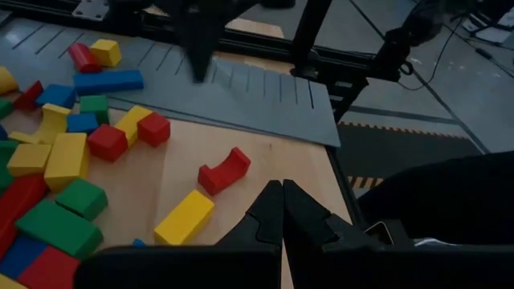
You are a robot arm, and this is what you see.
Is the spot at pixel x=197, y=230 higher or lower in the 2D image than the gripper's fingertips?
Lower.
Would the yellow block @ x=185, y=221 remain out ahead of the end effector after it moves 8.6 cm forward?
Yep.
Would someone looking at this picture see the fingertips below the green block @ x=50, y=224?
Nope.
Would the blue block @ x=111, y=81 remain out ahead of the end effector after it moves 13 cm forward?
Yep.
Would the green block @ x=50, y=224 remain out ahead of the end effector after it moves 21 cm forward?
Nope.
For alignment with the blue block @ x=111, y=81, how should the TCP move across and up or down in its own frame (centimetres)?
23.2 cm to the left, 1.6 cm up.
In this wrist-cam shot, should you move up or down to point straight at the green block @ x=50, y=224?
Down.
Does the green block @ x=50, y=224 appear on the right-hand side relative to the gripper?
Nope.
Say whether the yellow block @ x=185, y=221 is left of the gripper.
Yep.
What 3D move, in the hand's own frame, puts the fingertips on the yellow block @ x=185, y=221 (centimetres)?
8.6 cm to the left, 10.8 cm down, 12.7 cm forward.
